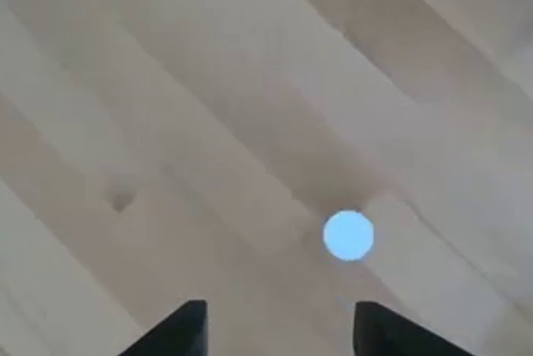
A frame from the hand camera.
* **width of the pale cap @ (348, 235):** 1 inch
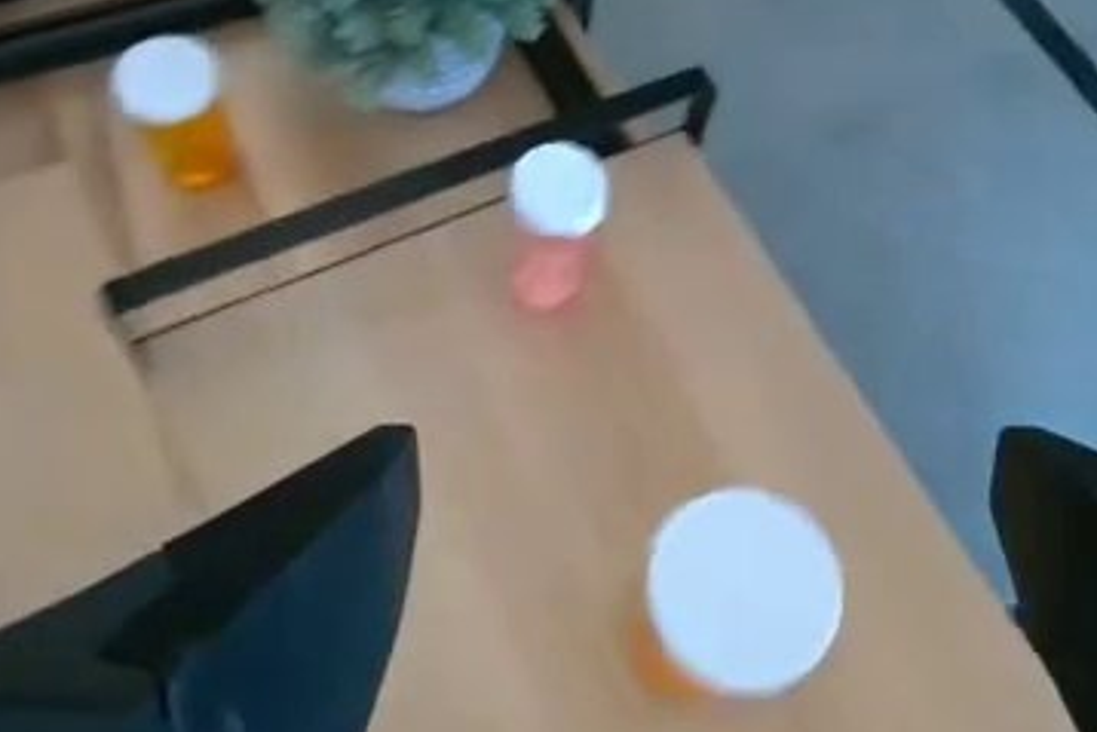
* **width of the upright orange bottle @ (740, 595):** 2 inches
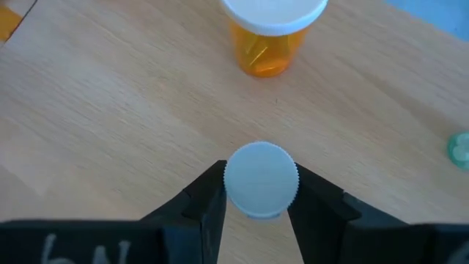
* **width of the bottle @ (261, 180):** 1 inch
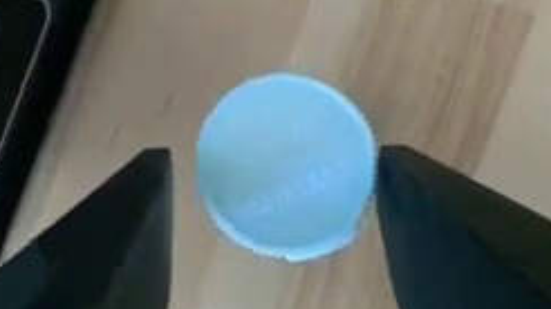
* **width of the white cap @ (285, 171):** 1 inch
